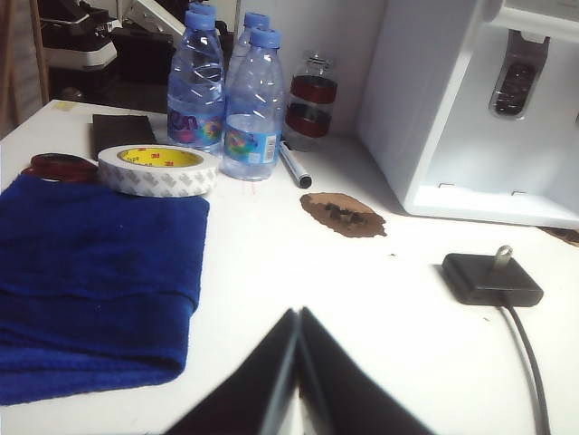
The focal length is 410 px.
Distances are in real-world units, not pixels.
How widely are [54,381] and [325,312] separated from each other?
187 mm

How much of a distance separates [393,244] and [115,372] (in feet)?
0.934

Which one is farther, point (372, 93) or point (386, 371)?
point (372, 93)

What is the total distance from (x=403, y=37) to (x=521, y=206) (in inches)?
9.89

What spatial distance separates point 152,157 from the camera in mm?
433

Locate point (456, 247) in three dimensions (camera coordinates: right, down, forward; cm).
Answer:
(17.0, 3.1, 44.0)

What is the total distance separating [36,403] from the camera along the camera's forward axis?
22.6cm

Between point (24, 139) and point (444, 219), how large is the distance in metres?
0.495

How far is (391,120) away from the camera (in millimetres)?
516

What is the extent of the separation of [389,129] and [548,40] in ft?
0.607

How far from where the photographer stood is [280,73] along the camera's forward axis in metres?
0.472

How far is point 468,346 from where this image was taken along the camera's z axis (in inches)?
12.68

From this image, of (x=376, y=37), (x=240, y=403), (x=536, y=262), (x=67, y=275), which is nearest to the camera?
(x=240, y=403)

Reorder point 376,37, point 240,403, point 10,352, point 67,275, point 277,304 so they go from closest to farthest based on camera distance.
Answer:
point 240,403
point 10,352
point 67,275
point 277,304
point 376,37

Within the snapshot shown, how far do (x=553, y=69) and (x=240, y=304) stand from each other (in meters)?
0.398

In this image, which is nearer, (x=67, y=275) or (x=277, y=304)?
(x=67, y=275)

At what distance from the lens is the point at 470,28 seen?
37.3cm

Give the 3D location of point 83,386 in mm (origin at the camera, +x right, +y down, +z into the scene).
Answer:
(-117, 92, 227)

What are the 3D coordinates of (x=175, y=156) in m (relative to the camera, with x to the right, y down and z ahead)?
(-0.132, -0.068, 0.446)

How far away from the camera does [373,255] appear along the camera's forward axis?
405 millimetres

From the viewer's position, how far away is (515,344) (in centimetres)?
33.0

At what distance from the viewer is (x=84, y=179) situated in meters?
0.389

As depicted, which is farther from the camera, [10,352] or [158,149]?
[158,149]
